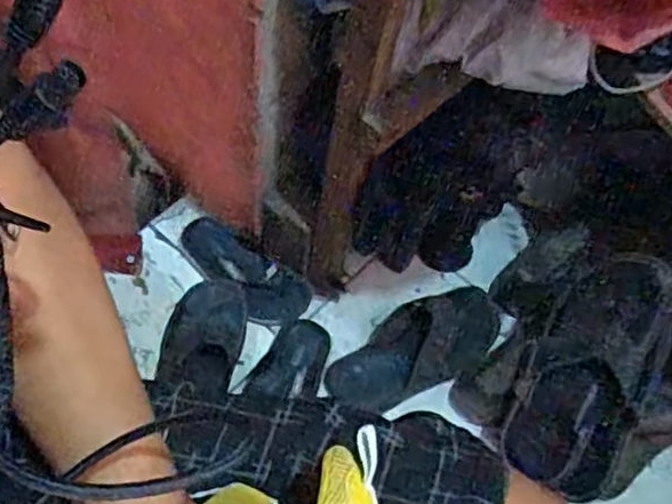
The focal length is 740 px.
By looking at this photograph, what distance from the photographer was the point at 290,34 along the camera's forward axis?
2.524 feet

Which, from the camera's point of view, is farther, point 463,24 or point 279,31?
point 279,31

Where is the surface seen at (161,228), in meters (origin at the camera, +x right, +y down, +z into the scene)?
(-0.254, -0.035, 1.055)

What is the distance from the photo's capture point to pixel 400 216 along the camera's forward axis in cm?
97.8

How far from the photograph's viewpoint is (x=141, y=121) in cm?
99.5

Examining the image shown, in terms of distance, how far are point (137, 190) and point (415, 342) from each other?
18.16 inches

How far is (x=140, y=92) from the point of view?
0.952 metres

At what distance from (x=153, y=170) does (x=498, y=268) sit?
52.7 cm

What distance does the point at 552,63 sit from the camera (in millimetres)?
757

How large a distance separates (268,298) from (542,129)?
394mm

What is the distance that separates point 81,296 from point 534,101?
615mm

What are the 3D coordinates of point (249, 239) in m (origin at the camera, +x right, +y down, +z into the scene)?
(-0.123, -0.018, 1.036)

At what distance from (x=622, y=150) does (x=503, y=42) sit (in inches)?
9.56

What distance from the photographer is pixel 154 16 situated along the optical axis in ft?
2.756

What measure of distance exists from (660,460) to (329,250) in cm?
47.1

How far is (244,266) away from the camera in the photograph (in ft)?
3.288

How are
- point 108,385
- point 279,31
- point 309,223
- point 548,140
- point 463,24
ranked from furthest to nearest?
point 309,223 → point 548,140 → point 279,31 → point 463,24 → point 108,385

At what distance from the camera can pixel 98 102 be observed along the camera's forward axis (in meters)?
0.994

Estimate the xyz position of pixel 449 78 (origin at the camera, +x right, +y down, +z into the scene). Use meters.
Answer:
(0.111, -0.175, 0.771)

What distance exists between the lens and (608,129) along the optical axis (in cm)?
86.2

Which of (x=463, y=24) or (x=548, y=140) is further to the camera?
(x=548, y=140)

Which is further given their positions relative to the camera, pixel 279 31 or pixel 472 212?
pixel 472 212

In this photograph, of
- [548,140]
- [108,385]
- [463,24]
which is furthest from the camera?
[548,140]
